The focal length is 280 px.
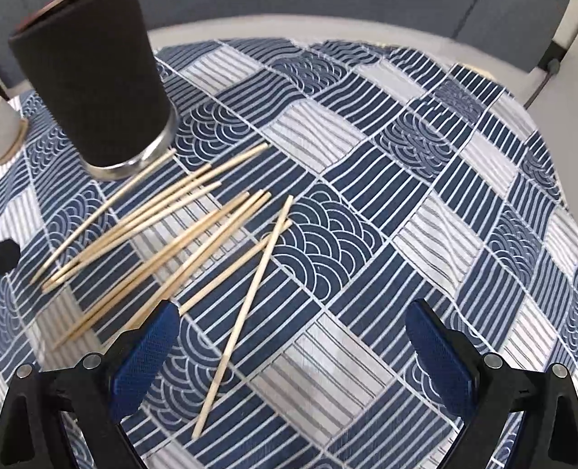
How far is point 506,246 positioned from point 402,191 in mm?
129

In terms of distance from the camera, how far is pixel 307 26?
1.116 ft

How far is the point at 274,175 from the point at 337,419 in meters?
0.198

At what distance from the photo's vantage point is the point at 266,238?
0.676 feet

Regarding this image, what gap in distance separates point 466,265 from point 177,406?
0.839 feet

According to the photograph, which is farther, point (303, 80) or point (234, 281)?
point (303, 80)

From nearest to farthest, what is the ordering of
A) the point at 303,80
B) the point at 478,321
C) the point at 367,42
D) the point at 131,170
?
1. the point at 478,321
2. the point at 131,170
3. the point at 303,80
4. the point at 367,42

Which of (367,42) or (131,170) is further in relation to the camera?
(367,42)

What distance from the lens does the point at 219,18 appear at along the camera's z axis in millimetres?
332

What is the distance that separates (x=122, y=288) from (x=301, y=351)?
0.142 metres

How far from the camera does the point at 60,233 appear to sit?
19.9 centimetres

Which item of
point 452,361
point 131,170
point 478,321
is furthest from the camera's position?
point 131,170

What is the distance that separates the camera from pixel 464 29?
1.061ft

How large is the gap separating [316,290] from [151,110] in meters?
0.202

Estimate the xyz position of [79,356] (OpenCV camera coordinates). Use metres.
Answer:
(-0.168, 0.100, 0.162)

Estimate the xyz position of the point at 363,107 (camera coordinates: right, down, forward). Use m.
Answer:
(0.080, -0.136, 0.270)

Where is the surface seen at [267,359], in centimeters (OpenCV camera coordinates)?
(-1.5, 8.5, 17.7)

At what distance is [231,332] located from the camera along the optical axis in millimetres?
180

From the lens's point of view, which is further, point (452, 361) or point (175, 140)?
point (175, 140)

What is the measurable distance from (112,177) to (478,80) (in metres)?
0.503

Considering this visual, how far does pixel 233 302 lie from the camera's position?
0.625ft

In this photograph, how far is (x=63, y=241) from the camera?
0.197m

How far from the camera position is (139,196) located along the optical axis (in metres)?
0.219
